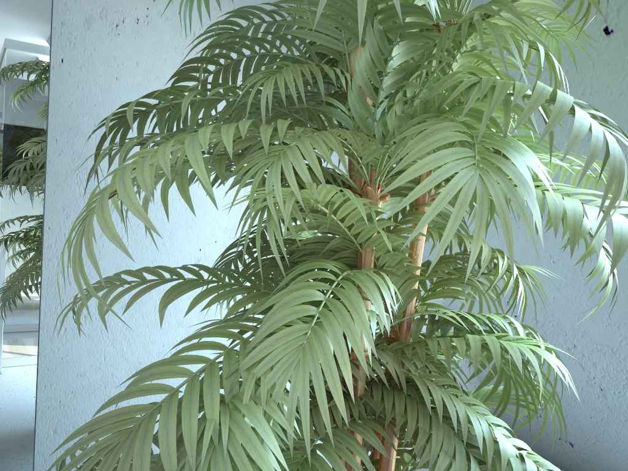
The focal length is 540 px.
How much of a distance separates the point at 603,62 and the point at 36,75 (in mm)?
1520

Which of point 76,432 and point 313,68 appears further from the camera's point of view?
point 313,68

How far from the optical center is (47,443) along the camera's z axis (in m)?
1.64

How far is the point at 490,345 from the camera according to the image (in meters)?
0.74

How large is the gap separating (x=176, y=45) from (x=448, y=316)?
136 cm

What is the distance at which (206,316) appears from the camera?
1.89 meters

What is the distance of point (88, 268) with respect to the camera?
1668 mm

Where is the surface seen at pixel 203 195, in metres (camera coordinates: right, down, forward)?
(-0.38, -0.13, 1.85)

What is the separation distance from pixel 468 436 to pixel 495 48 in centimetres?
54

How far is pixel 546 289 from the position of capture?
1.94 m

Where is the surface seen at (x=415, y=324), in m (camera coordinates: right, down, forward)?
(0.17, 0.15, 0.91)

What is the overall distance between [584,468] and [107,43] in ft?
8.51

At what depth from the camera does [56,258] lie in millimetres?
1618

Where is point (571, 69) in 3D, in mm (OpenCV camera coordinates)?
(653, -421, 1381)

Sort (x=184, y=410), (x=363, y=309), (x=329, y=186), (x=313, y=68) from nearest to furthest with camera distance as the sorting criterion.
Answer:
(x=184, y=410) → (x=329, y=186) → (x=363, y=309) → (x=313, y=68)

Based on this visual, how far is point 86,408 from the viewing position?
169 centimetres

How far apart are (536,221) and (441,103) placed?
0.83 feet

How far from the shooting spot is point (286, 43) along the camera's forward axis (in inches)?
36.8

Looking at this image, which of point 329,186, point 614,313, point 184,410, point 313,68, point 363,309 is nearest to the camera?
point 184,410

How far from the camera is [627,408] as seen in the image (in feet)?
6.55

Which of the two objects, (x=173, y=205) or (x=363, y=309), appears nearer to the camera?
(x=363, y=309)

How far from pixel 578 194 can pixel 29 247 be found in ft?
5.29

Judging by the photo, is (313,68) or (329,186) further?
(313,68)
